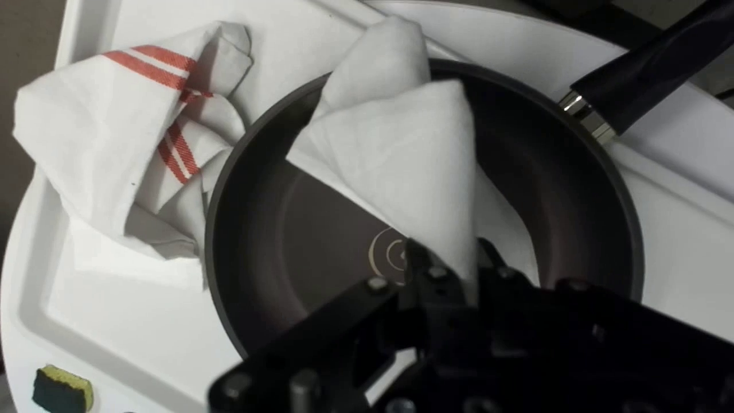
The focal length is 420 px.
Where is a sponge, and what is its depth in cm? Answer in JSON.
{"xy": [59, 392], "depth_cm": 48.0}
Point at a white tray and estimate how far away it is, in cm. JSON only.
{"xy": [132, 321], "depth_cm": 43.9}
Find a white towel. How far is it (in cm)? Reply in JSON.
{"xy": [424, 155], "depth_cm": 15.6}
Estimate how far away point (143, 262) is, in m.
0.400
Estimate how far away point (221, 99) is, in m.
0.333
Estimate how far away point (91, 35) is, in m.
0.350
